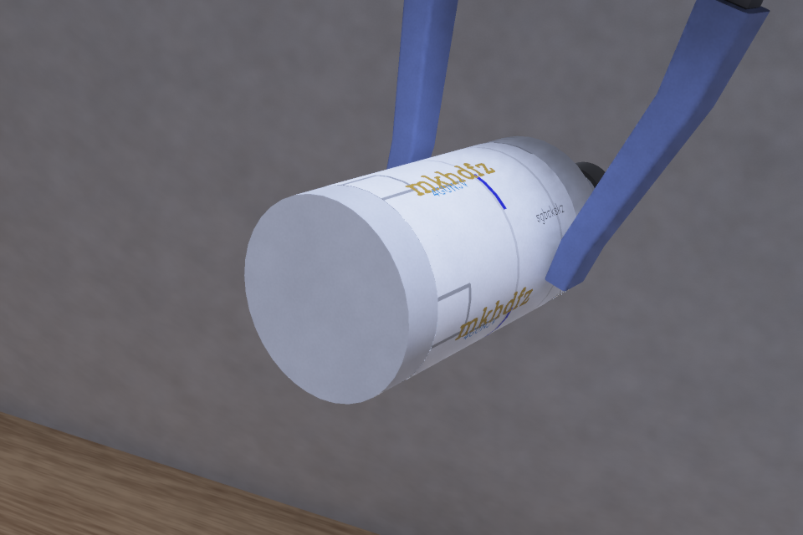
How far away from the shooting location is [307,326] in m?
0.321

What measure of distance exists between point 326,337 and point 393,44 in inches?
14.98

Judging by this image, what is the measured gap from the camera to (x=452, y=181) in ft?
1.100

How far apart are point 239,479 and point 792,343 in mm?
864

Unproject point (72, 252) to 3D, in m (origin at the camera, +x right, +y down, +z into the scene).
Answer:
(-0.353, -0.017, 1.067)

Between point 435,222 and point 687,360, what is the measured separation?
20.56 inches

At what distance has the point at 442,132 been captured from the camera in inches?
27.58

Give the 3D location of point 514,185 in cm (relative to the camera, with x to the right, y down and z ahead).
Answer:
(4.0, -2.9, 35.4)

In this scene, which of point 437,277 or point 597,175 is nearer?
point 437,277

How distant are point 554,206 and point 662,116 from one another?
0.198 ft

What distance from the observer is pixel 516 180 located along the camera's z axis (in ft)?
1.170

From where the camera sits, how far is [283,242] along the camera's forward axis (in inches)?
12.54

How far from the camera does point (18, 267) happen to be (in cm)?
115.0

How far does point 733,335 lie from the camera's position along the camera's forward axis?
29.03 inches

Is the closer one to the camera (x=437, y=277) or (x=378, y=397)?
(x=437, y=277)

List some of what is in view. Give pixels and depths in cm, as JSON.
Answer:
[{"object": "bottle", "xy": [409, 262], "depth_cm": 29.7}]

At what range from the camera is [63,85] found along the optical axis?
2.767 feet
